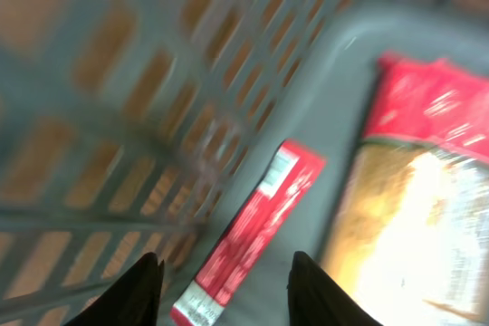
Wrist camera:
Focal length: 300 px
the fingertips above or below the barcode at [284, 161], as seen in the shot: below
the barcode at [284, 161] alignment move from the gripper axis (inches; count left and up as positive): (-1.9, -0.9)
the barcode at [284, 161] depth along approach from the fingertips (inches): 5.1
